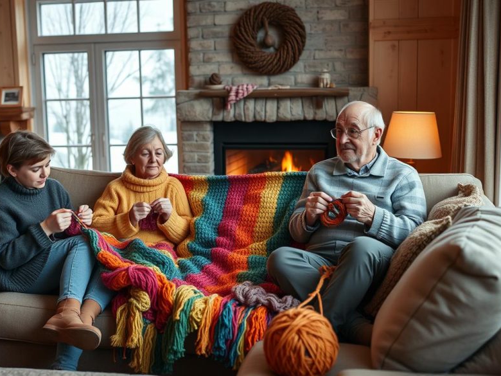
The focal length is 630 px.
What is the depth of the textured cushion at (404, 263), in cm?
178.6
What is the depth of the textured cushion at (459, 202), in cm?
210.0
